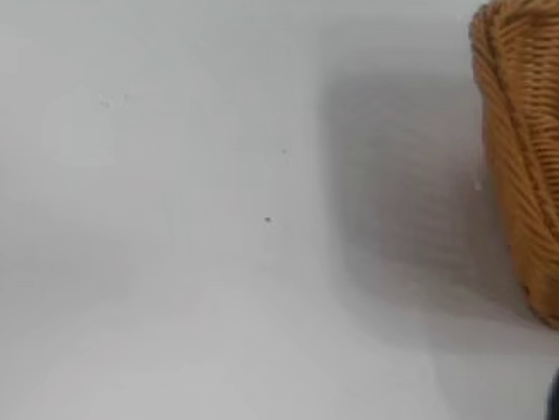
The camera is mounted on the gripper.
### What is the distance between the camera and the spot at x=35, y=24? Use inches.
Its depth is about 23.0 inches.

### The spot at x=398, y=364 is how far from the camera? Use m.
That's 0.429 metres.

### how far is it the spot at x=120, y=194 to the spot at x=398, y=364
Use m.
The distance is about 0.176 metres.

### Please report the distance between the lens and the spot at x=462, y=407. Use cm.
Estimated at 41.8 centimetres.

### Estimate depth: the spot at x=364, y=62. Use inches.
23.2 inches from the camera.

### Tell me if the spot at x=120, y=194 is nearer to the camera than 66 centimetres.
yes

